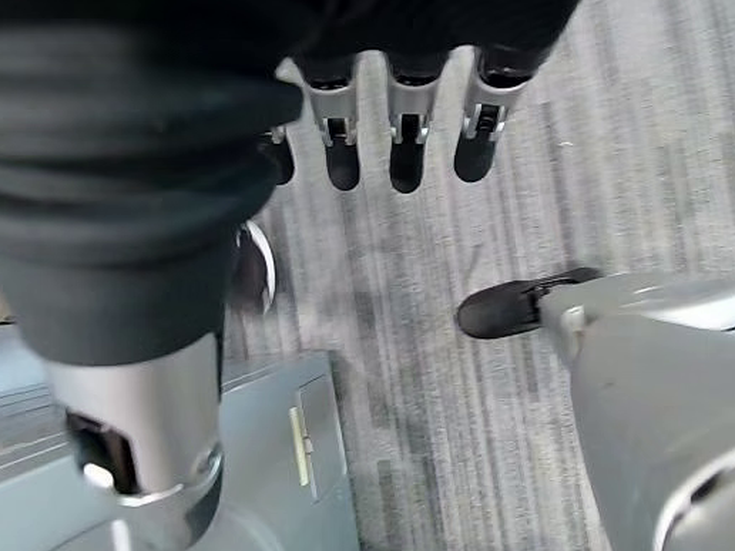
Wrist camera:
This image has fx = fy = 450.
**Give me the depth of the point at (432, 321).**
It's roughly 599 mm from the lens.

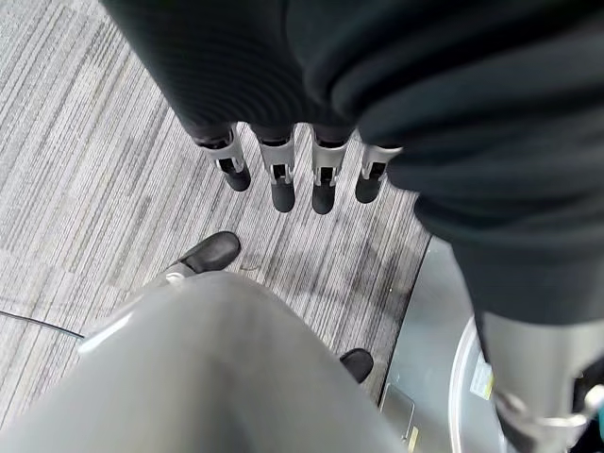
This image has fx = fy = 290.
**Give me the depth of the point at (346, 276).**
It's roughly 559 mm from the lens.

